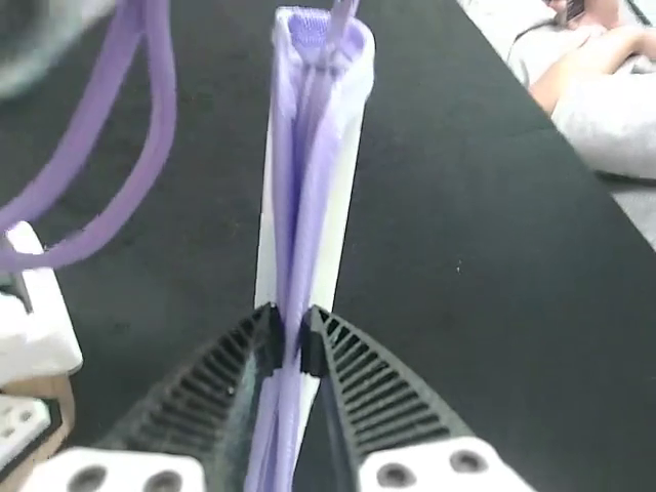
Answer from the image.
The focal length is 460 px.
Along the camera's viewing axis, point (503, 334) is 34.7 cm out.
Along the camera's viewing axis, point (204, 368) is 10.5 cm out.
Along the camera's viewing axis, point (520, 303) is 36.4 cm out.
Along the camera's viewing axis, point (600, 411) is 33.8 cm out.
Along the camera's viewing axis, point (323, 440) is 28.0 cm out.
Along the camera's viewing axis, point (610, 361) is 36.0 cm out.
